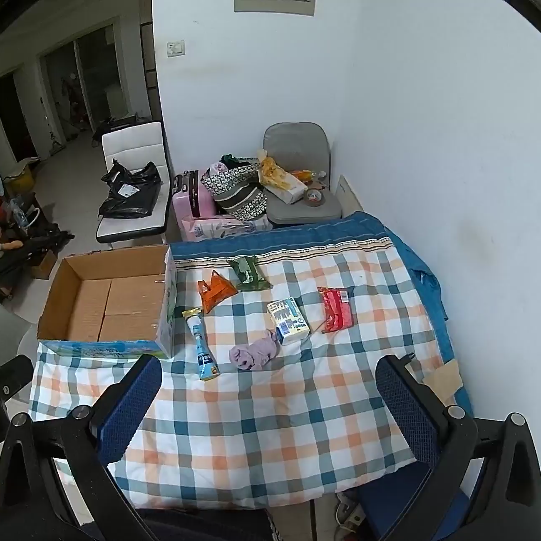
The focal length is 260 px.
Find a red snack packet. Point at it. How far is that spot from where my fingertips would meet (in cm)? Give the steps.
Where the fingertips would meet: pixel (270, 354), depth ~ 12.9 cm
Red snack packet: pixel (336, 299), depth ~ 59.4 cm
Ahead = object depth - fingertip depth = 59.4 - 12.9 = 46.5 cm
Right of the fingertips ~ 15.9 cm
Down from the fingertips ~ 0.2 cm
Straight-line distance = sqrt(ahead**2 + right**2 + down**2) = sqrt(46.5**2 + 15.9**2 + 0.2**2) = 49.1 cm
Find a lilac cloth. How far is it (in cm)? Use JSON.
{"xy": [248, 357], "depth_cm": 51.2}
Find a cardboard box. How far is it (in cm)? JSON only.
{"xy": [109, 303], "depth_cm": 58.5}
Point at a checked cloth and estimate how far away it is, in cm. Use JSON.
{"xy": [301, 429], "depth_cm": 45.7}
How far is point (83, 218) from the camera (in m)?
1.85
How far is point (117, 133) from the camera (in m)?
1.08
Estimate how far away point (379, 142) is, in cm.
84.1
